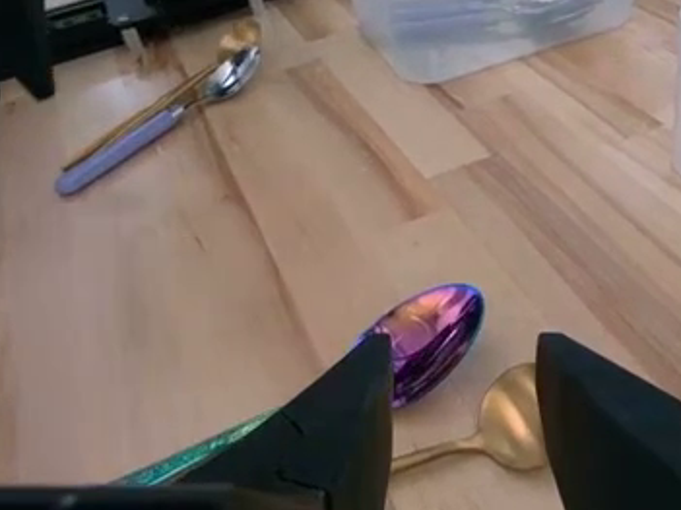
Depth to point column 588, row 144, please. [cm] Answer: About 33.9 cm.
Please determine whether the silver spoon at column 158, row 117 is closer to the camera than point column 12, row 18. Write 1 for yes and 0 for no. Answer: 0
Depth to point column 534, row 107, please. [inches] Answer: 14.8 in.
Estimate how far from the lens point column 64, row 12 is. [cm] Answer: 55.8 cm or so.
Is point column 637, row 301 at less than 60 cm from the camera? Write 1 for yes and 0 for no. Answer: 1
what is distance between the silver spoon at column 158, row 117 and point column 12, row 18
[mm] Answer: Best guess: 106 mm.
